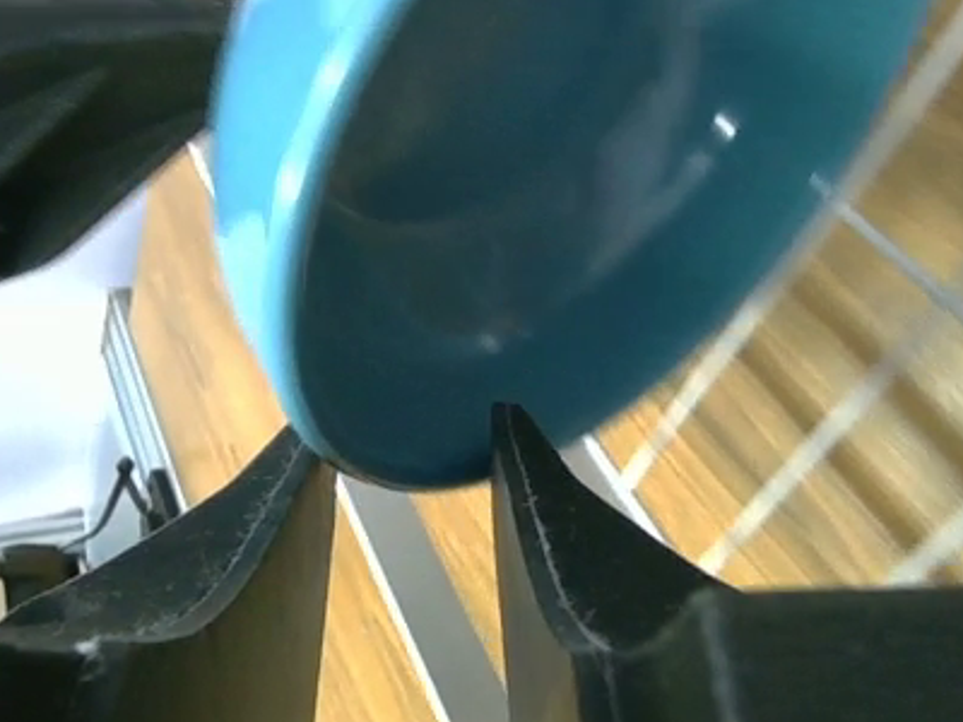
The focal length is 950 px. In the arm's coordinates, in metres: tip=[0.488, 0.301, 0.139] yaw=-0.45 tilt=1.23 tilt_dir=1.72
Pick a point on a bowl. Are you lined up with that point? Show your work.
Bowl: at (615, 80)
Going straight down, the gripper lands at: (418, 425)
Gap right in the image: about 0.005 m
Gap up in the image: about 0.059 m
Image right, in the arm's axes = (cos(yaw), sin(yaw)) = (cos(-0.45), sin(-0.45)) = (0.900, -0.435)
Image up, in the arm's axes = (-sin(yaw), cos(yaw)) = (0.435, 0.900)
Move = gap right * image right + gap up * image up = 0.005 * (0.900, -0.435) + 0.059 * (0.435, 0.900) = (0.030, 0.051) m
Goal = tip + move = (0.488, 0.301) + (0.030, 0.051) = (0.518, 0.352) m
Length of the move = sqrt(0.030^2 + 0.051^2) = 0.059 m
Lined up (within 0.02 m)? 0.059 >= 0.02, so no
